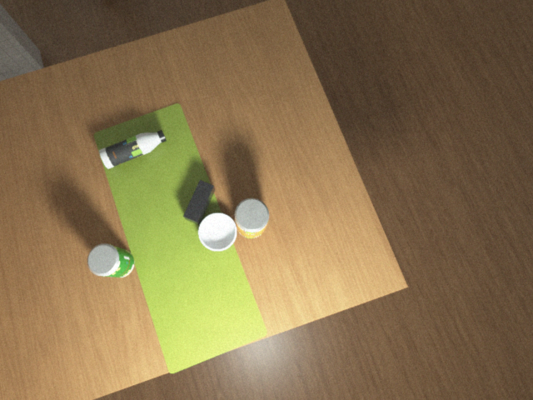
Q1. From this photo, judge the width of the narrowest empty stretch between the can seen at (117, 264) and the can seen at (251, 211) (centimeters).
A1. About 25.2 centimetres

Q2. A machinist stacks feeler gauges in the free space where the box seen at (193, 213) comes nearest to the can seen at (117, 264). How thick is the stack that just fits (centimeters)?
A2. About 14.9 centimetres

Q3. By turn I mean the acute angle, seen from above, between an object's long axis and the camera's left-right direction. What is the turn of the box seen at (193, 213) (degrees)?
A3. About 68°

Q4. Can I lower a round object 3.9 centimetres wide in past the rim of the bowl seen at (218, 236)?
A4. Yes

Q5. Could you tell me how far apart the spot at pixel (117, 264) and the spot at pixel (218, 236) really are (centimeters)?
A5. About 24.1 centimetres

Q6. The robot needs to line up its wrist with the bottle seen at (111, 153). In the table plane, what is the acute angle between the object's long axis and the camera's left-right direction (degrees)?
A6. About 24°

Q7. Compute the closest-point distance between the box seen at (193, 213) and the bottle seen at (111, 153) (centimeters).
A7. About 13.7 centimetres

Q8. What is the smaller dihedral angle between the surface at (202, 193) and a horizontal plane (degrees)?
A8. About 0°

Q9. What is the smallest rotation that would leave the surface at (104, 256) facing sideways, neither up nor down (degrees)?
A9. About 90°

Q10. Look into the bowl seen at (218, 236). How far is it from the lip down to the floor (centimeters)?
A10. About 2.3 centimetres

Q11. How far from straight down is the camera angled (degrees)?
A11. About 14°

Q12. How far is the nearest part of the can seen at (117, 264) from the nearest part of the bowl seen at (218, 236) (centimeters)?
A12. About 16.2 centimetres

